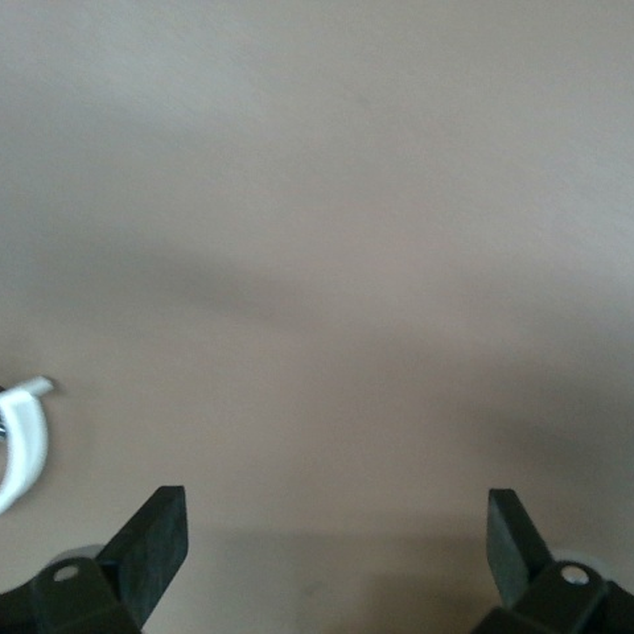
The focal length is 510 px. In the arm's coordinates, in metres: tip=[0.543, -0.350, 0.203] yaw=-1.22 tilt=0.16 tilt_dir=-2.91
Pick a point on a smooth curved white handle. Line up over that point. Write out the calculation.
Smooth curved white handle: pixel (19, 408)
Where the gripper would land: (359, 339)
Gap right in the image ≈ -0.245 m
Gap up in the image ≈ -0.044 m
Image right, in the arm's axes = (cos(yaw), sin(yaw)) = (cos(-1.22), sin(-1.22)) = (0.344, -0.939)
Image up, in the arm's axes = (-sin(yaw), cos(yaw)) = (0.939, 0.344)
Move = gap right * image right + gap up * image up = -0.245 * (0.344, -0.939) + (-0.044) * (0.939, 0.344) = (-0.126, 0.215) m
New position = tip + move = (0.543, -0.350) + (-0.126, 0.215) = (0.417, -0.135) m
Length of the move = sqrt((-0.126)^2 + 0.215^2) = 0.249 m
Lined up before moving (within 0.02 m)? 0.249 >= 0.02, so no
